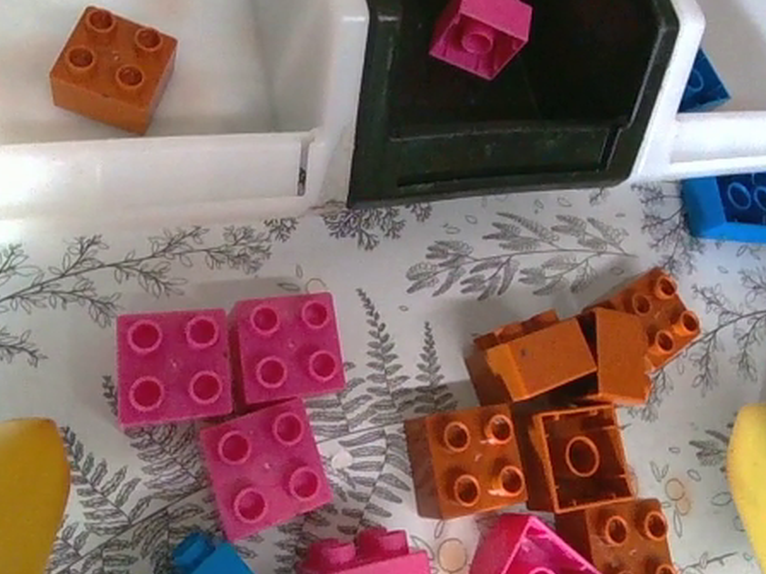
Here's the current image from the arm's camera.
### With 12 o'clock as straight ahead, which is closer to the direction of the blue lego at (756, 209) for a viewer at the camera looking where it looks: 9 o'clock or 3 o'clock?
3 o'clock

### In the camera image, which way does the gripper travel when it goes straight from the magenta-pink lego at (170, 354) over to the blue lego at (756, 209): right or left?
right

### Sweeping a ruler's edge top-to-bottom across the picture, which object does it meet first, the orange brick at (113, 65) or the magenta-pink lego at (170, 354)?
the orange brick

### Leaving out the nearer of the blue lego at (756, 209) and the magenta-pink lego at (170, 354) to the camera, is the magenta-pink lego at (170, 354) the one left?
no

